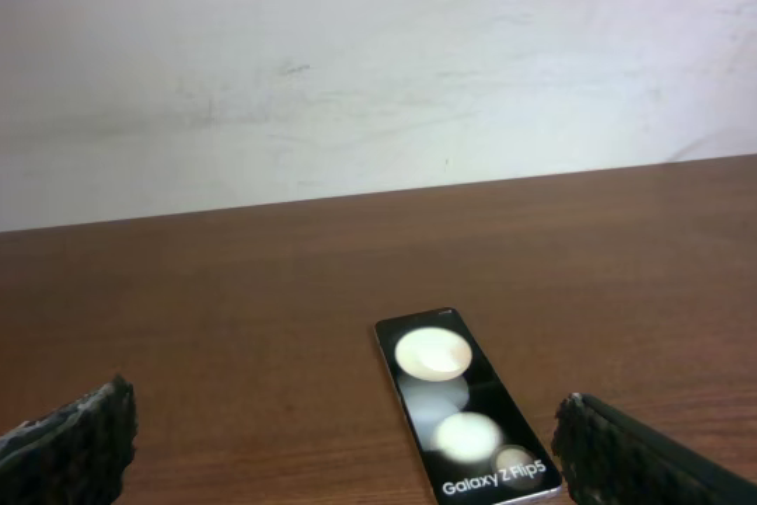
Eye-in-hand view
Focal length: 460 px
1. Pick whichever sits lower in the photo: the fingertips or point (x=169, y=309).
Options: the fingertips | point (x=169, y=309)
the fingertips
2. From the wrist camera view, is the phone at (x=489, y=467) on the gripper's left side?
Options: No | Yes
No
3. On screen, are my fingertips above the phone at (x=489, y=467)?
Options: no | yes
yes
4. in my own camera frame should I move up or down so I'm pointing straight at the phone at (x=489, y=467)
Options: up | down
down
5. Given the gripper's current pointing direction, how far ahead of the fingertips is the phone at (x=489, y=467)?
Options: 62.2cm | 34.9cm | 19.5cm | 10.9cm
10.9cm
